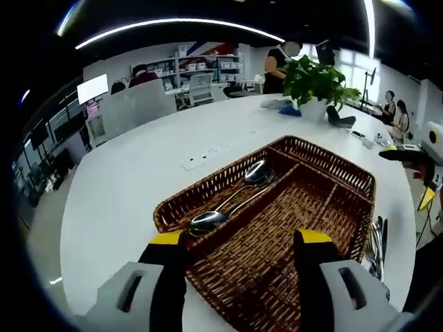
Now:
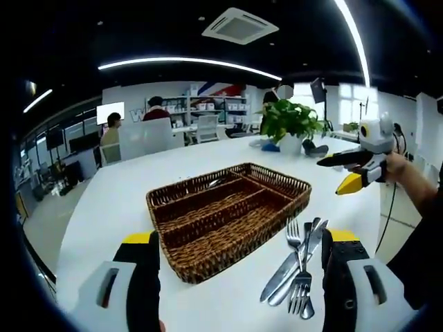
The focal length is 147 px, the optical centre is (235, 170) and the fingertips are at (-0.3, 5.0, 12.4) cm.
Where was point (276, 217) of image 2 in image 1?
[363, 231]
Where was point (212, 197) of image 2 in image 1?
[265, 200]
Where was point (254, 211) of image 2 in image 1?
[325, 217]
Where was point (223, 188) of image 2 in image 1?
[279, 185]
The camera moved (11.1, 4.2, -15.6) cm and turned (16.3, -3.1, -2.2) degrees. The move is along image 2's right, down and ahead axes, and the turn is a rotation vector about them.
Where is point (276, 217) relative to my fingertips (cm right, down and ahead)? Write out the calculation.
Same point in image 1: (363, 231)
Lens distortion: too large to triangulate
Depth by eye ≈ 24.0 cm
Right of the camera ≈ 7.2 cm
Down from the camera ≈ 8.3 cm
From the fingertips = (right, down, depth) - fingertips = (7.2, 8.3, 24.0) - (-0.3, 5.0, 12.4) = (7.5, 3.3, 11.6) cm
Between the fingers? no
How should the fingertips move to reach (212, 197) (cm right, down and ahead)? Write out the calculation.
Same point in image 1: (265, 200)
Lens distortion: small
Without the rotation = (265, 200) rotated by (-16.3, 3.1, 2.2) degrees = (275, 250)
Parallax in x = 275 - 212 = 63 px
Pixels from centre = 275 - 235 = 40 px
Depth = (focal length × move right - pixels from centre × move ahead) / parallax = (147 × 11.1 - 40 × (-15.6)) / 63 = (1631.7 - (-624)) / 63 = 2255.7 / 63 = 35.8 cm
Right of the camera ≈ -5.6 cm
Down from the camera ≈ 6.8 cm
From the fingertips = (right, down, depth) - fingertips = (-5.6, 6.8, 35.8) - (-0.3, 5.0, 12.4) = (-5.3, 1.8, 23.4) cm
Between the fingers? no
